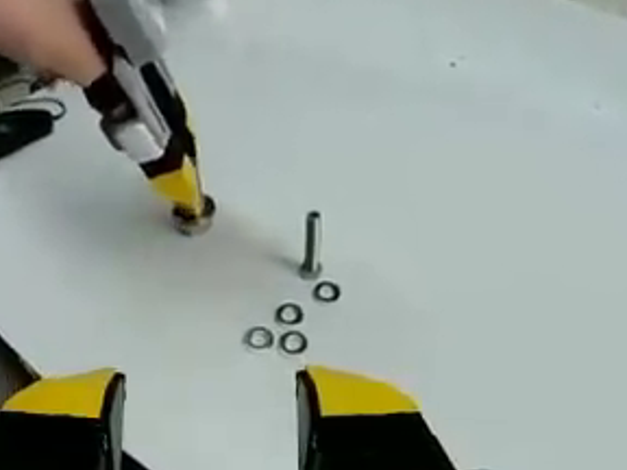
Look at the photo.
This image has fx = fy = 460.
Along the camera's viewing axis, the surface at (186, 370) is 0.285 m out.
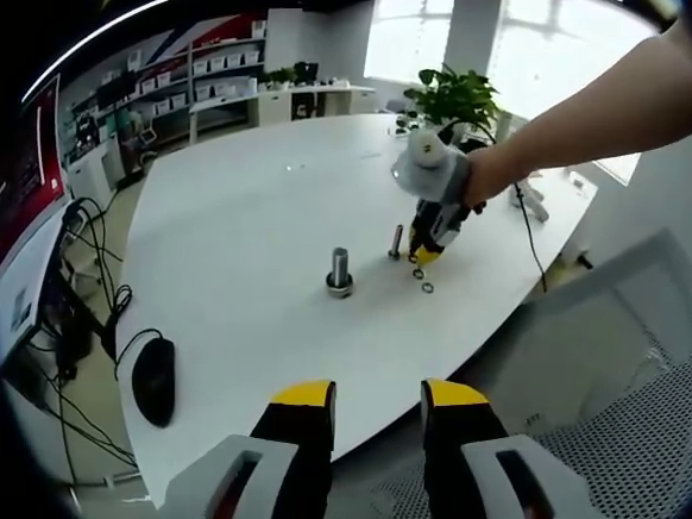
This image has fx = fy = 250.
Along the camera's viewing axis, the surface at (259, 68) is 3.868 m out.
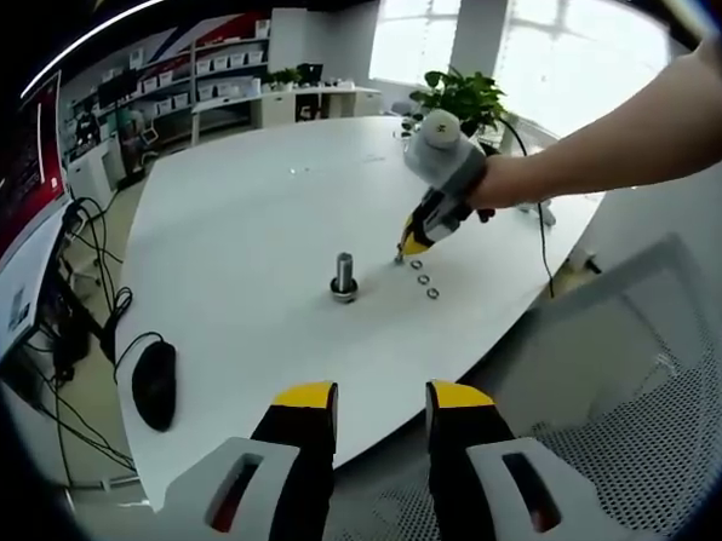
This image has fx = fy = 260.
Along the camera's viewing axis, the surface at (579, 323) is 0.233 m out.
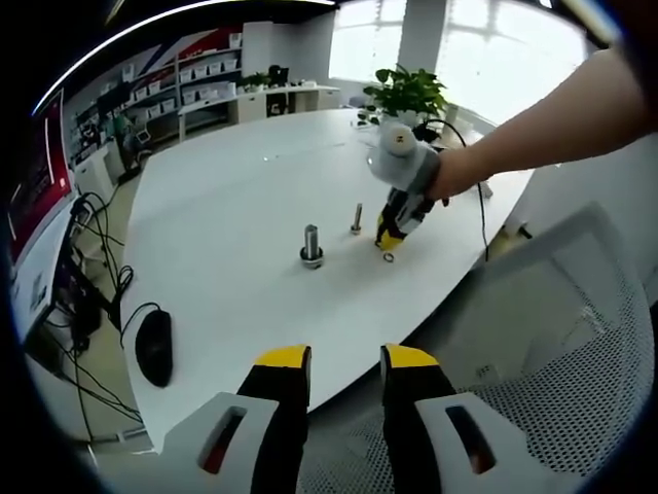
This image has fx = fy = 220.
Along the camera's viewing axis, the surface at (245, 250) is 0.340 m out.
